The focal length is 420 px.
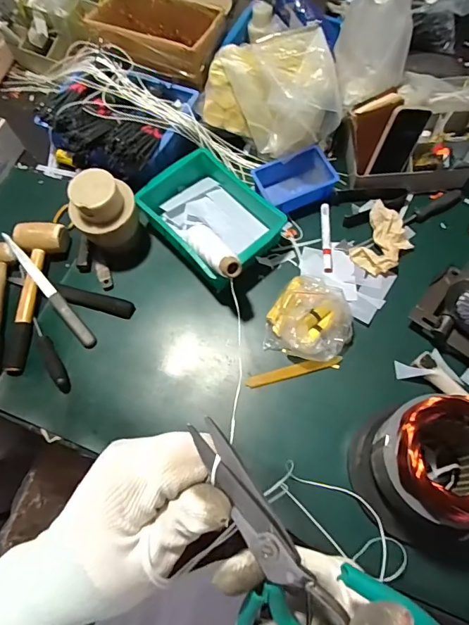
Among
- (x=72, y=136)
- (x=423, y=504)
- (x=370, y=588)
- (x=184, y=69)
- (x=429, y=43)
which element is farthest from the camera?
(x=429, y=43)

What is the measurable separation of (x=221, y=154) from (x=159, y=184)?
0.152 meters

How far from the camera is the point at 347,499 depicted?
623mm

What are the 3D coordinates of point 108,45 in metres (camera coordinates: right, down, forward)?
(-0.267, -0.565, 0.878)

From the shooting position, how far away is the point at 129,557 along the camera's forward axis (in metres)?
0.201

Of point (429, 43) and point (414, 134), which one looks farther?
point (429, 43)

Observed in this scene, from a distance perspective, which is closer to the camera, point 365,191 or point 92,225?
point 92,225

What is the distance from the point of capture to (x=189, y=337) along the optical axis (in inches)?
29.60

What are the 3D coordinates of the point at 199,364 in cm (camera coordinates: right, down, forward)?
(-6.1, 9.1, 72.3)

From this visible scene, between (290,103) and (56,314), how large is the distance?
560 mm

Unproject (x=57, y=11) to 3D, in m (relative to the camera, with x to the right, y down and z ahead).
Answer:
(-0.392, -0.667, 0.921)

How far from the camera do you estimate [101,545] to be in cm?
20.0

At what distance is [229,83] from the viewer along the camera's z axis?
0.790 m

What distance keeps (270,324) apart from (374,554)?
374 millimetres

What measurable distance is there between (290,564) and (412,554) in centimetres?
52.4

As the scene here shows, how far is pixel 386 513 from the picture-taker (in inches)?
23.44

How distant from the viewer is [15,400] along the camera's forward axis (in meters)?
0.710

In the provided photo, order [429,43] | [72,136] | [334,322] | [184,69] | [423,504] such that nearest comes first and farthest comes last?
[423,504] < [334,322] < [72,136] < [184,69] < [429,43]

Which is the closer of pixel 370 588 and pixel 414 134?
pixel 370 588

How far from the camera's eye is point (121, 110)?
0.826 metres

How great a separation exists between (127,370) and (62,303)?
0.571ft

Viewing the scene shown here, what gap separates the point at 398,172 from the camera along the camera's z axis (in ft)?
2.633

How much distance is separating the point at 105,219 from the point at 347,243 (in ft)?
1.458
